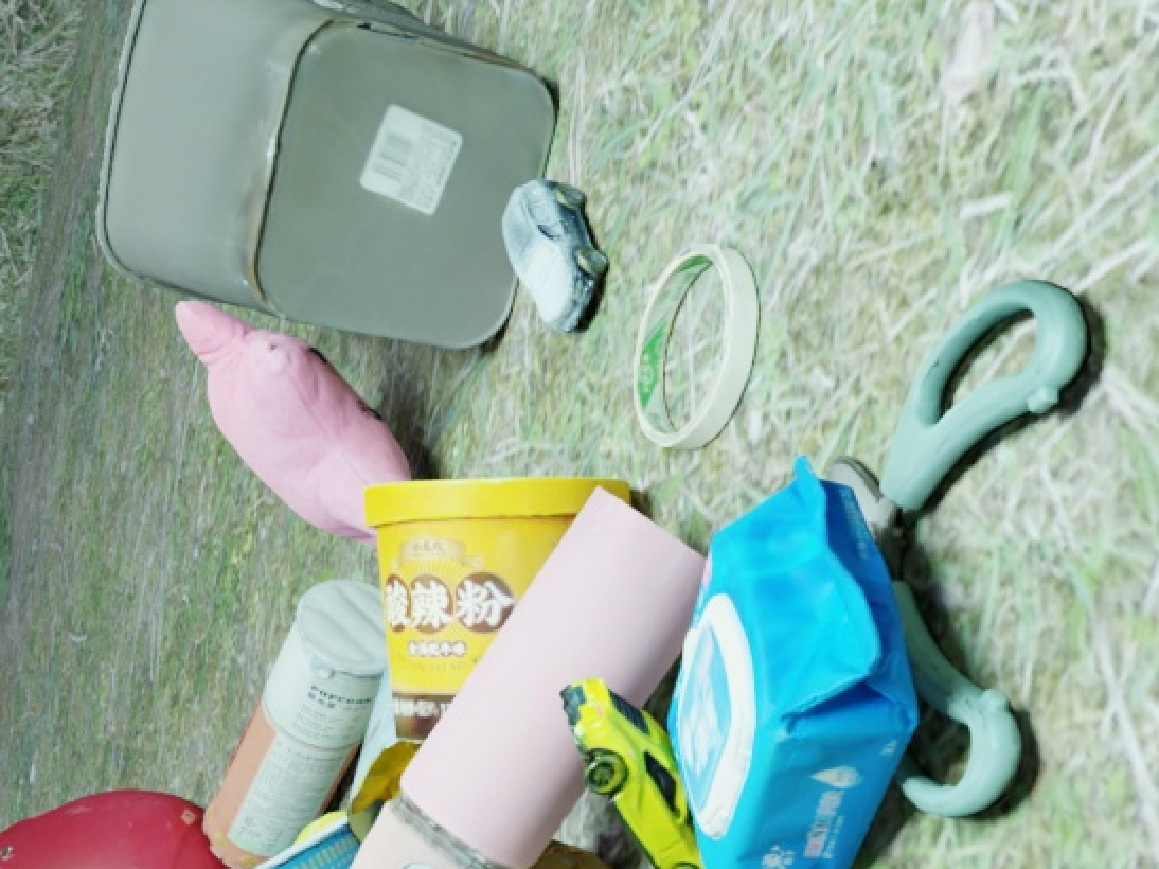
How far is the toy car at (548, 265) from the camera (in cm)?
95.4
